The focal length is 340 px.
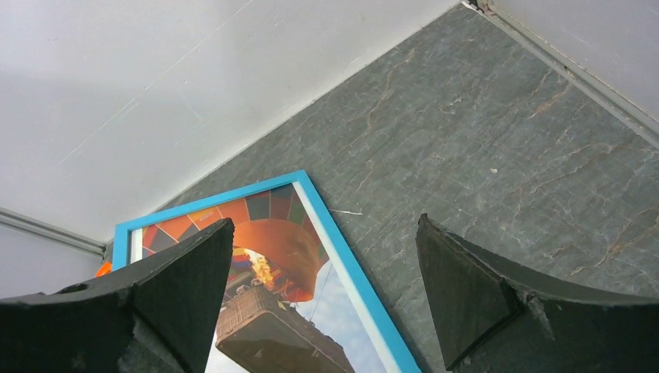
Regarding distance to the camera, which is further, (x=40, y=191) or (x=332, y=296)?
(x=40, y=191)

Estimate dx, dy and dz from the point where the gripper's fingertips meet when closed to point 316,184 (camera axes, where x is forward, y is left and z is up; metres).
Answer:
(0.471, 0.019, 0.023)

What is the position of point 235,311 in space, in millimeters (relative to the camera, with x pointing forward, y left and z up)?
(450, 125, -166)

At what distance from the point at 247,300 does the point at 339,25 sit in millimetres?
542

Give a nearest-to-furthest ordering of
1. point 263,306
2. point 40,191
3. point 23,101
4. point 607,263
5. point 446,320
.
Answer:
point 446,320 → point 607,263 → point 263,306 → point 23,101 → point 40,191

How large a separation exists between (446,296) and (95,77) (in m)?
0.775

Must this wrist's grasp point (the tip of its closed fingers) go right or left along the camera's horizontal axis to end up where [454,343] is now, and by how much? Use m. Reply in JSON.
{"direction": "right", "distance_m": 0.041}

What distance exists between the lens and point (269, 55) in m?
0.690

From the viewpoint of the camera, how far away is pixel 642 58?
38.3 centimetres

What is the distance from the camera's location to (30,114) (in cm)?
67.8

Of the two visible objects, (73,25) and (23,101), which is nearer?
(73,25)

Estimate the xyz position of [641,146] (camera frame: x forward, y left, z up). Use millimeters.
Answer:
(378, -356, 47)

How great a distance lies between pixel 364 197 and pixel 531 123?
0.260 metres

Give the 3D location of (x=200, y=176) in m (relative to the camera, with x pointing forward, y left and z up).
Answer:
(0.864, 0.329, 0.030)

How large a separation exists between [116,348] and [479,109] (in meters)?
0.549

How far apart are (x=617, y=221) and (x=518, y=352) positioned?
15.54 inches

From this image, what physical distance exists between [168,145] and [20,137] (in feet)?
0.944

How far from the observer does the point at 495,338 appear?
3.11 inches

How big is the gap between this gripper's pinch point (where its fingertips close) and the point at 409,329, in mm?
327

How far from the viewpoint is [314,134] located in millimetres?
703

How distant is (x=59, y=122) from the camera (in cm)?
70.3

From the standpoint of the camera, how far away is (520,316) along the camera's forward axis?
0.069 m

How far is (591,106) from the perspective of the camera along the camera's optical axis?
16.91 inches

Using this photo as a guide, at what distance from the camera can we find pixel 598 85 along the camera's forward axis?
0.433 meters

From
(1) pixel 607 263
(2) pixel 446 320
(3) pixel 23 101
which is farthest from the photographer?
(3) pixel 23 101

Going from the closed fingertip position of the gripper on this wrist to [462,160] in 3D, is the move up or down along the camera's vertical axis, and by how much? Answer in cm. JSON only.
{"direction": "up", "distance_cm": 5.7}

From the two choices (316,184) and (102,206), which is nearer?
(316,184)
